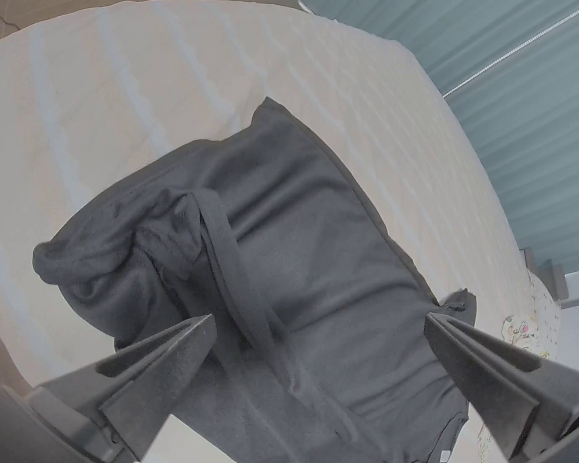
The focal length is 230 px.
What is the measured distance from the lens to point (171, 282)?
0.152 m

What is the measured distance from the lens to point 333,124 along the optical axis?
0.972 ft

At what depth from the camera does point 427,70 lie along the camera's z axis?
1040mm

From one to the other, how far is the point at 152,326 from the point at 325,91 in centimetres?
36.4

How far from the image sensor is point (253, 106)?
23.3 cm

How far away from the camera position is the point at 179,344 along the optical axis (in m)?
0.074

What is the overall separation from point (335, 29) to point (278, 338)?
0.635 metres

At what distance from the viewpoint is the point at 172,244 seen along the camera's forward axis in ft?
0.517

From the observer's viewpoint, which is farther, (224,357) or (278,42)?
(278,42)

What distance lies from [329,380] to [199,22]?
1.408ft

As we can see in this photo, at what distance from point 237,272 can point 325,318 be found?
92 millimetres

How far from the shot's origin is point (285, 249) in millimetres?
201

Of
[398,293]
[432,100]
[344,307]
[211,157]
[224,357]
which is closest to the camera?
[224,357]

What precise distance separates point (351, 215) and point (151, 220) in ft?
0.644

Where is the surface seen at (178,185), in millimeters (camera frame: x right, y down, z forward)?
(-85, -33, 164)

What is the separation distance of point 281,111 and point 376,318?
10.09 inches

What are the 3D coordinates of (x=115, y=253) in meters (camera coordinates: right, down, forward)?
(-0.116, 0.017, 0.134)

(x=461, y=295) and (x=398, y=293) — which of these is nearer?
(x=398, y=293)

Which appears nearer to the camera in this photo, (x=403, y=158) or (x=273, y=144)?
(x=273, y=144)

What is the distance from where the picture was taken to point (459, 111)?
1.044 m

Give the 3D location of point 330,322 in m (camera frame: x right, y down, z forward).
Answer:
(0.036, 0.086, 0.205)

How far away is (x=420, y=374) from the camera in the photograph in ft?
0.805

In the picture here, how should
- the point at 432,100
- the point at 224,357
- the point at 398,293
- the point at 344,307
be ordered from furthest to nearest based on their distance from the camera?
the point at 432,100 > the point at 398,293 > the point at 344,307 > the point at 224,357
